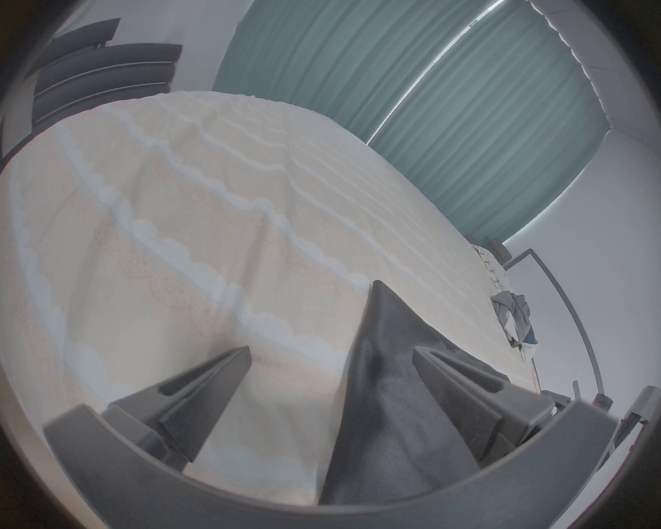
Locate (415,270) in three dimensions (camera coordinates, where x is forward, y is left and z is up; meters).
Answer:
(0.262, -0.132, -0.008)

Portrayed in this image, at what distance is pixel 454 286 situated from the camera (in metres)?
0.345

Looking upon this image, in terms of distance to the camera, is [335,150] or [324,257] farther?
[335,150]

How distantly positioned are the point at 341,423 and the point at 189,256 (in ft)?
0.421

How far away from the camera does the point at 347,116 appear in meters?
1.163

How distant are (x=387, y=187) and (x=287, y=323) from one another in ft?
1.689

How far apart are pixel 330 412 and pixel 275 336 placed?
0.174 feet

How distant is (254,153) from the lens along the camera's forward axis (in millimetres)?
189

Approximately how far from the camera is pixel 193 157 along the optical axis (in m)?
0.127

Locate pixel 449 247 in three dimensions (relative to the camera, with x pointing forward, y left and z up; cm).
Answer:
(55.3, -42.0, 6.0)

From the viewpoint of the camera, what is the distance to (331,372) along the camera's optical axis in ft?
0.320

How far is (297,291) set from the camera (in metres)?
0.118

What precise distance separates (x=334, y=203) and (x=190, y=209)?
16.9 centimetres

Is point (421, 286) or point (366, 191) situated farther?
point (366, 191)

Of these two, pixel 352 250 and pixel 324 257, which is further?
pixel 352 250

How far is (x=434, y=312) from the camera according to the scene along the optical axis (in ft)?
0.740

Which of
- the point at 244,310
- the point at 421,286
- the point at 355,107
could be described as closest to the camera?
the point at 244,310

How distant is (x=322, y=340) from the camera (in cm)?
10.7

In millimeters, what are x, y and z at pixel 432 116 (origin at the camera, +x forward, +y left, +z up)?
(991, -785, 1131)

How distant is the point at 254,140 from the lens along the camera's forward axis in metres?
0.211

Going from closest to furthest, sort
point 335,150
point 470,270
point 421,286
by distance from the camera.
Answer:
1. point 421,286
2. point 335,150
3. point 470,270

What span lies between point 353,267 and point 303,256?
0.176ft

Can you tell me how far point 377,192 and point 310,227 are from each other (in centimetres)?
29.2
